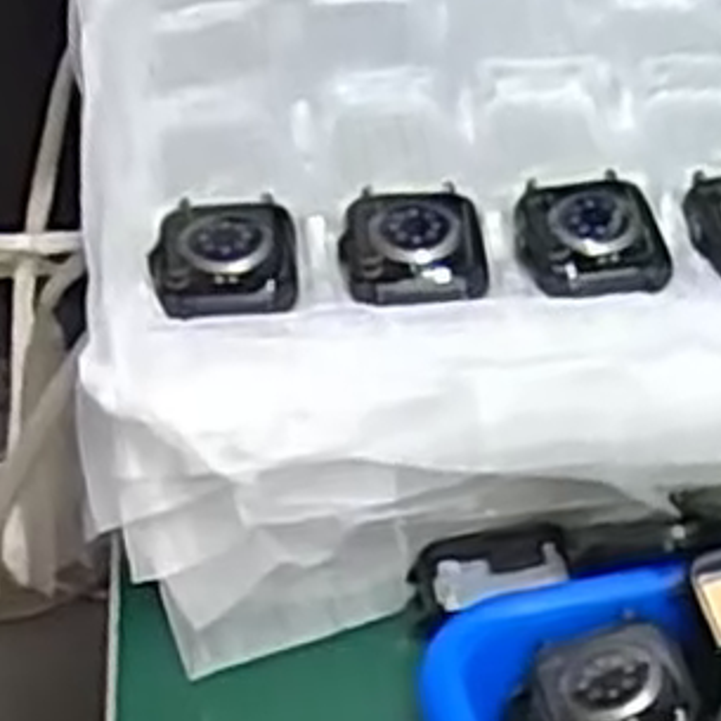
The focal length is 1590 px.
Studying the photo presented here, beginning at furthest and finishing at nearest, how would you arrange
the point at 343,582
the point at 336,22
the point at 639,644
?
1. the point at 336,22
2. the point at 343,582
3. the point at 639,644

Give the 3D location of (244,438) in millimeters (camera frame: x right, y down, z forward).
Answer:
(-29, 20, 406)

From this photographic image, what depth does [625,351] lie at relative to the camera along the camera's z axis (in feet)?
1.331

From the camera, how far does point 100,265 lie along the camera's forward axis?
44.4cm

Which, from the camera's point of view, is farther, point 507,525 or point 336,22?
point 336,22

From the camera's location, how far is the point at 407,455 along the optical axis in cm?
40.3

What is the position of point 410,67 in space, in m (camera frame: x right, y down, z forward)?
(0.015, -0.090, 0.503)

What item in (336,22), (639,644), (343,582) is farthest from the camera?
(336,22)

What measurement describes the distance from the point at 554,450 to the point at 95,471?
120mm

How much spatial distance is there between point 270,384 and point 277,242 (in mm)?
41

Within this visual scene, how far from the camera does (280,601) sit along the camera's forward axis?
1.429ft

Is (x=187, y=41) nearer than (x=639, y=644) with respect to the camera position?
No

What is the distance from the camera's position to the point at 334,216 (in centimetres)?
44.6

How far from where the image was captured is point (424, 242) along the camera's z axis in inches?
17.14

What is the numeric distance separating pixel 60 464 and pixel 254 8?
220 millimetres

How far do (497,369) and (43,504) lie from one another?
0.322 metres

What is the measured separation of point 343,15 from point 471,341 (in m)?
0.167

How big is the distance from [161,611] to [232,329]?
0.077m

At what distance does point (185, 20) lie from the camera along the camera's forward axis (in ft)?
1.785

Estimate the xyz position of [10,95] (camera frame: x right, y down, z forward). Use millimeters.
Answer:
(-201, -151, 941)

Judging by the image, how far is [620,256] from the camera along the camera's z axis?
1.421 feet

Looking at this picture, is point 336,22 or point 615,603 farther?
point 336,22

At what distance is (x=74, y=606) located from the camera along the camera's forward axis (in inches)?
56.06
